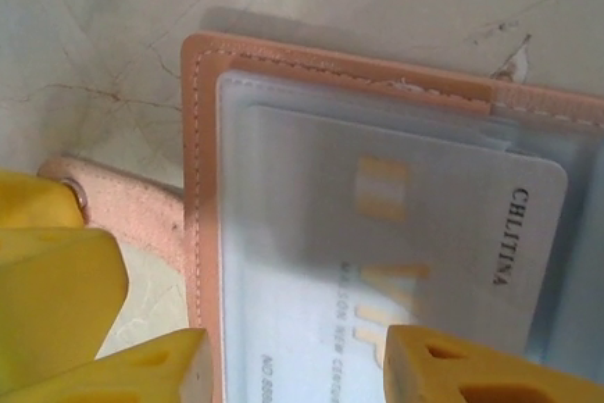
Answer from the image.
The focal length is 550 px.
Relative to the white credit card, is the gripper on the right?
nope
To put the white credit card at the card holder at 332,163, which way in the frame must it move? Answer with up or down.
up
